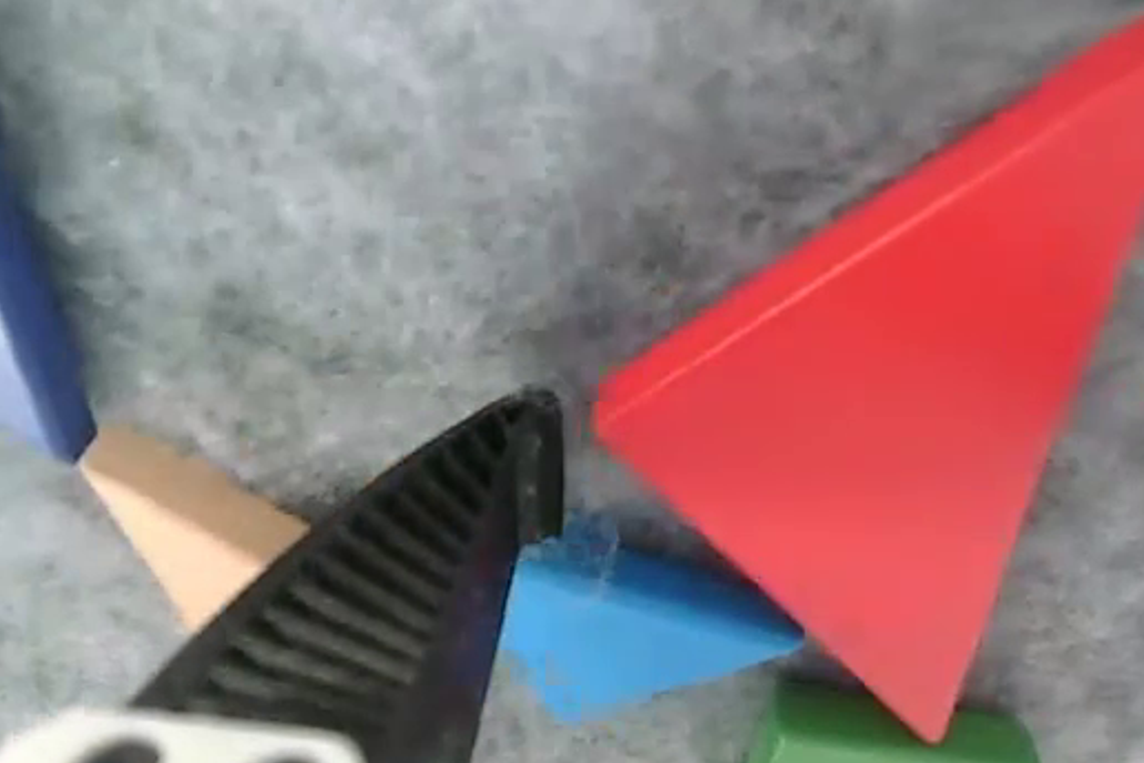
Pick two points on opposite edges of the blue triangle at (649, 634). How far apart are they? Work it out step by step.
True size ≈ 1.9 cm
Edge pixels: (622, 549), (667, 688)
Size in pixels = sqrt((667 - 622)^2 + (688 - 549)^2) = 146 px
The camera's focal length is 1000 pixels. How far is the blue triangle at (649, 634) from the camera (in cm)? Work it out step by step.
Depth = focal length * true size / size in pixels = 1000 * 1.9 / 146 = 13.0 cm
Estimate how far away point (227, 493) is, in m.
0.125
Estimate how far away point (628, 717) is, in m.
0.143
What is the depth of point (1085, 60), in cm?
9.5
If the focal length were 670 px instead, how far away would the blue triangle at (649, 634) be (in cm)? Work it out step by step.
Depth = focal length * true size / size in pixels = 670 * 1.9 / 146 = 8.7 cm
